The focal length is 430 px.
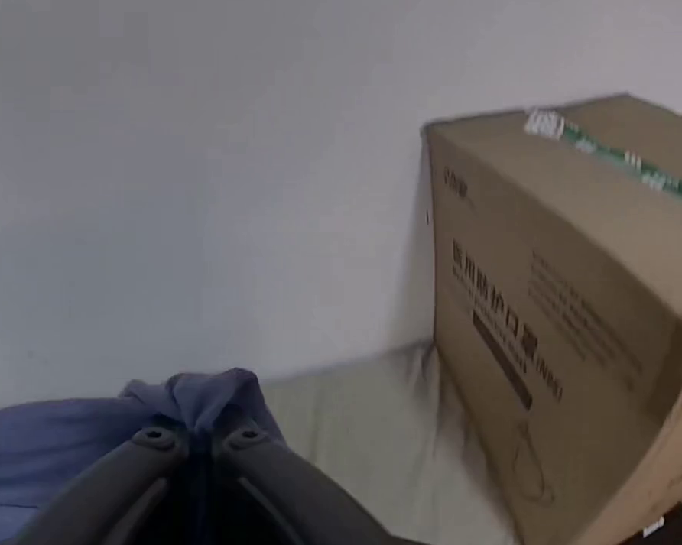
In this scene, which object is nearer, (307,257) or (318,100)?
(318,100)

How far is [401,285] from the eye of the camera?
95.0 cm

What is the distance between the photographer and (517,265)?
1.933ft

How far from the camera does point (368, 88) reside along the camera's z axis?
28.27 inches

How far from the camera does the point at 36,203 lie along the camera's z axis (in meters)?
0.653

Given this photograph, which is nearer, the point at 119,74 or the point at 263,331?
the point at 119,74

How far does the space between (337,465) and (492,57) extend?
0.800 meters

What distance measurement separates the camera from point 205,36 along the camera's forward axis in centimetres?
60.1

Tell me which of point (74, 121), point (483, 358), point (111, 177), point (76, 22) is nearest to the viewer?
point (76, 22)

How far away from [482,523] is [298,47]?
837 mm

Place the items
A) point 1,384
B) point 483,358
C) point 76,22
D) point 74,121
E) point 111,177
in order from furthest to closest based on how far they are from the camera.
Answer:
point 1,384 → point 483,358 → point 111,177 → point 74,121 → point 76,22

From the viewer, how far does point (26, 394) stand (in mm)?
869

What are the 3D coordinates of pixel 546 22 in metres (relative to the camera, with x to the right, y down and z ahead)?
(0.446, -0.462, 0.733)

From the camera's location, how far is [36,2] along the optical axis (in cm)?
48.3

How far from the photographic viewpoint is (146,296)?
0.810 m

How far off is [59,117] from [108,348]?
0.518m

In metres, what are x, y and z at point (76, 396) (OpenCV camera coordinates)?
(-0.628, 0.325, 0.903)

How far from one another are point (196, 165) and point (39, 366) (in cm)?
63.4

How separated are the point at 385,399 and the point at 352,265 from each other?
0.288m

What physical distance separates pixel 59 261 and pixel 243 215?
0.383m

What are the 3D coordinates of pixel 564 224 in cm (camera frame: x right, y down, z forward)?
(25.7, -4.7, 46.3)

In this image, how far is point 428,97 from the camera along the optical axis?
754mm

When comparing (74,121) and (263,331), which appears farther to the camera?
(263,331)
